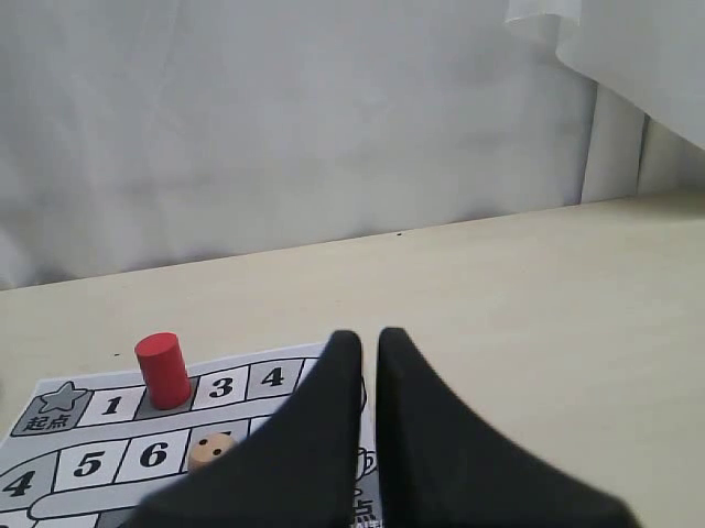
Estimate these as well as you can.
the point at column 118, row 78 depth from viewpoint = 63.6 centimetres
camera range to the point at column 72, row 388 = 49.4 centimetres
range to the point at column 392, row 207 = 74.5 centimetres
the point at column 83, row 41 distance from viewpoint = 61.5 centimetres
